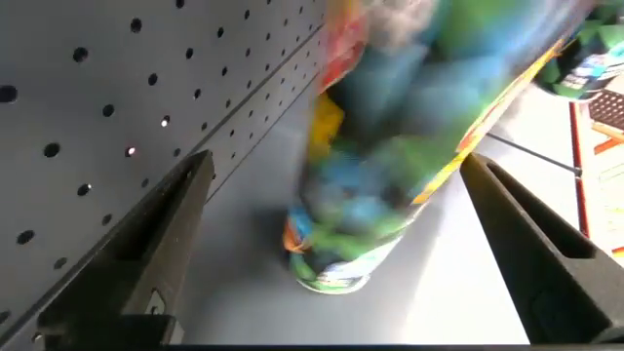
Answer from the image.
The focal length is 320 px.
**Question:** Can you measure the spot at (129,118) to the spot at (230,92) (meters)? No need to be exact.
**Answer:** roughly 0.08 meters

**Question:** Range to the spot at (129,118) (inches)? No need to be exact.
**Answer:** roughly 6 inches

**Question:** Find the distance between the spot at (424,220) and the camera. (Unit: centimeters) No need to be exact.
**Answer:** roughly 26 centimeters

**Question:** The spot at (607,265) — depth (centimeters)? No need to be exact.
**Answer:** roughly 7 centimeters

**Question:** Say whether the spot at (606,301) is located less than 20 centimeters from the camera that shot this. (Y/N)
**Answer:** Y

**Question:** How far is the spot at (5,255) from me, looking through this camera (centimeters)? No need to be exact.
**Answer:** roughly 12 centimeters

